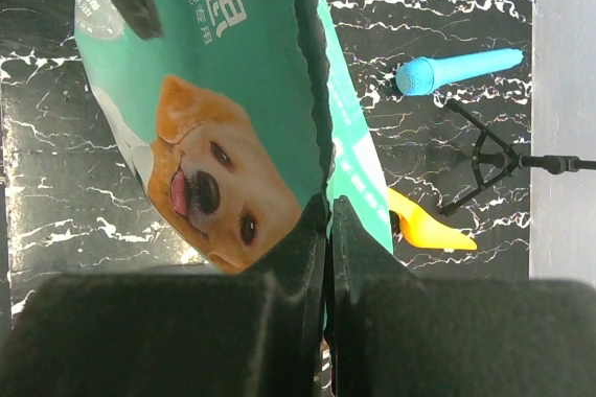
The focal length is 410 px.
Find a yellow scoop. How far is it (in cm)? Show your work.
Pixel: (423, 232)
Opposite edges: (414, 246), (432, 218)
Apparent span = √((432 − 414)² + (246 − 218)²) = 33 px
Actual span ≈ 4.3 cm
Distance = focal length × actual span / apparent span = 410 × 4.3 / 33 = 53.4 cm
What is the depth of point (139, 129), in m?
0.221
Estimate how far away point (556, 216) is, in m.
0.659
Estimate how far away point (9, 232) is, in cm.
35.7
